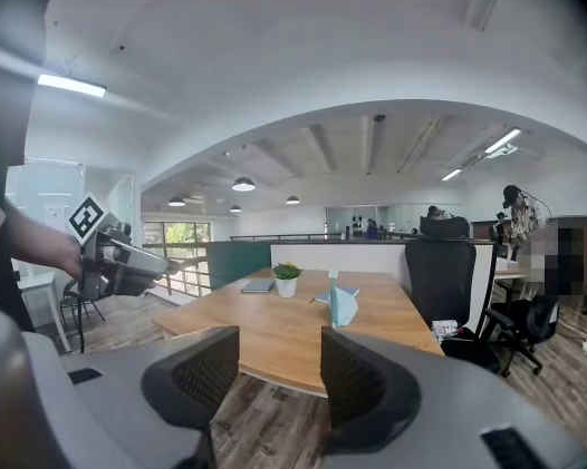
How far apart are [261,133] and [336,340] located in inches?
77.35

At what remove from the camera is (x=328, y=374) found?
76 mm

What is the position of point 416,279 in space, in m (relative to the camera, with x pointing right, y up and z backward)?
(0.784, -0.270, -0.927)

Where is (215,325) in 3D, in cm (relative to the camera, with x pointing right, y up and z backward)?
(-27.1, -32.3, -50.9)

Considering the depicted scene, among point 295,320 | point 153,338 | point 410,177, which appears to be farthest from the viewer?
point 410,177

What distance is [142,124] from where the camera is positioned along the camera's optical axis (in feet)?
6.39

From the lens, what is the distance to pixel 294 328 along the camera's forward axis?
512 mm

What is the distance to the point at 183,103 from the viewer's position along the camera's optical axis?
6.041ft

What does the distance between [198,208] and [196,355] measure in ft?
20.32

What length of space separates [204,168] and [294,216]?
3473 mm

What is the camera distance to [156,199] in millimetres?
4165

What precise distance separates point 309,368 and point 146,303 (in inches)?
123.91

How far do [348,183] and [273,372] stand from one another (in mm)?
6223

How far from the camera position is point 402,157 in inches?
178.03

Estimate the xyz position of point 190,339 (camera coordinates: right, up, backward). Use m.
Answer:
(-0.050, -0.051, -0.065)

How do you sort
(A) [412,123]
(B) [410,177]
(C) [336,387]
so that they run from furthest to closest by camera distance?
(B) [410,177], (A) [412,123], (C) [336,387]

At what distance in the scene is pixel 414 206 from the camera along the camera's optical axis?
17.132ft

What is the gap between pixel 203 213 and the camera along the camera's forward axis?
5.35m

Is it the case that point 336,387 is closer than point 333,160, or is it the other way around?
point 336,387

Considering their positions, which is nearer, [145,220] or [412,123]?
[412,123]

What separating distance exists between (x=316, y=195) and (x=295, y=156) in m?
1.75

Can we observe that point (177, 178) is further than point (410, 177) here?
No

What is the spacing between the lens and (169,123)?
6.844 ft
